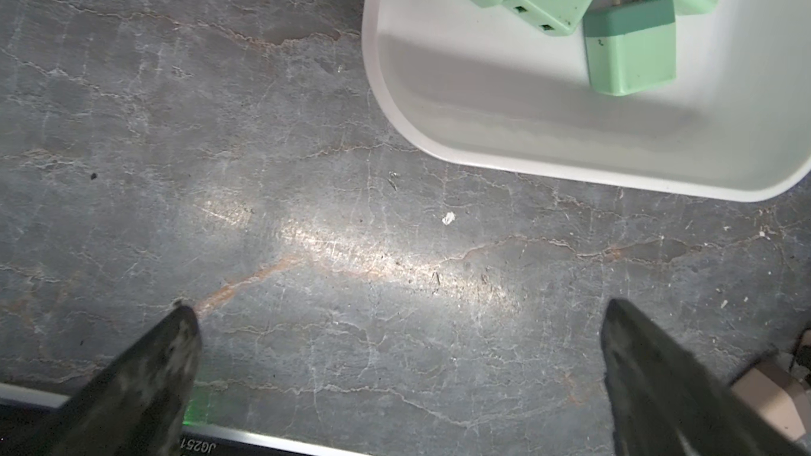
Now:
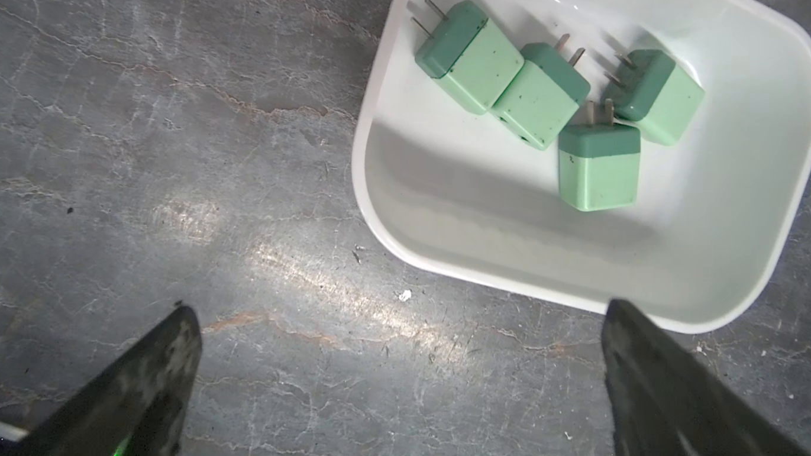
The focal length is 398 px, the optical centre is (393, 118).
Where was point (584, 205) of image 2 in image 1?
[620, 88]
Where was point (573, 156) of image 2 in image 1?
[602, 38]
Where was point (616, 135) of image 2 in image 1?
[647, 6]
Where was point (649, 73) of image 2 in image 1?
out of view
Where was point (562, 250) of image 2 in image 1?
[607, 146]
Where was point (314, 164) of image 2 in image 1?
[334, 93]
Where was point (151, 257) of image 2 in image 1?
[183, 213]
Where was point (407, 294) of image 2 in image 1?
[450, 216]
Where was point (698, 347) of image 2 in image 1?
[759, 230]
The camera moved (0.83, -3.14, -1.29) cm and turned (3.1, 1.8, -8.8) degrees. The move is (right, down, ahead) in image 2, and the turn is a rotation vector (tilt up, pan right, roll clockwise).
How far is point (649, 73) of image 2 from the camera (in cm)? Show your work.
In image 1: out of view, so can't triangulate
Depth ≈ 23.3 cm
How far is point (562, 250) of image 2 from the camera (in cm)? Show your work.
In image 1: (607, 146)
Lens distortion: small, but non-square pixels can throw off triangulation
Depth ≈ 25.5 cm
